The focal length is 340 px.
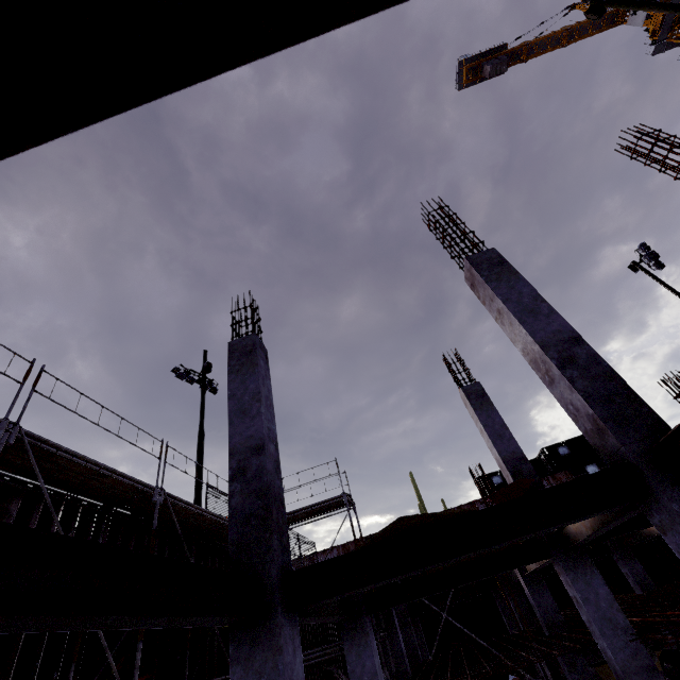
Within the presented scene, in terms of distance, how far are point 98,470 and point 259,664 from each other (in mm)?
5734

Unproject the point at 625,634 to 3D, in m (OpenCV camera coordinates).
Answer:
(5.41, 5.60, 6.45)

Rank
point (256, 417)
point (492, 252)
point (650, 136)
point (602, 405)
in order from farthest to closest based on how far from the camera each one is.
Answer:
point (650, 136)
point (492, 252)
point (256, 417)
point (602, 405)

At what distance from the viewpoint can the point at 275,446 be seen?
567cm

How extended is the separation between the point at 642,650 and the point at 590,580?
45.1 inches

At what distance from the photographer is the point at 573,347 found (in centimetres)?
493

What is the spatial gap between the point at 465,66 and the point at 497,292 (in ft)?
176

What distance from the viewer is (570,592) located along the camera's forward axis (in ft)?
24.1

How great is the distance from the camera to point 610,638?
6477mm

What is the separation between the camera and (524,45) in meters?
44.0

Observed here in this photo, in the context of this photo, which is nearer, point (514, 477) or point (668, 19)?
point (514, 477)

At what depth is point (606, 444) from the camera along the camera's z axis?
4316mm

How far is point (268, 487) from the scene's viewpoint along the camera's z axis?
4793 millimetres

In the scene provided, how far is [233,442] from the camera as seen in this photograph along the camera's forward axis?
5383mm

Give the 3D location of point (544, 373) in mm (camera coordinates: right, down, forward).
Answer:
(3130, 512, 5203)

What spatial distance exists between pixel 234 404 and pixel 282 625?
314cm

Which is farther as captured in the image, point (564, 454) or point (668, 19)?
point (668, 19)

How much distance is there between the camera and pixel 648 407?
165 inches

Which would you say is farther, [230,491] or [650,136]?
[650,136]

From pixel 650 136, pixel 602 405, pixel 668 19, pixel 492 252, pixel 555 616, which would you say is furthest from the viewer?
pixel 668 19

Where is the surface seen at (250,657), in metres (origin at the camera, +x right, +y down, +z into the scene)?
(-0.97, 3.43, 3.67)

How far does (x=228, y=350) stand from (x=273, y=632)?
448 centimetres

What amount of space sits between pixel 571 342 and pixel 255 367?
16.8ft
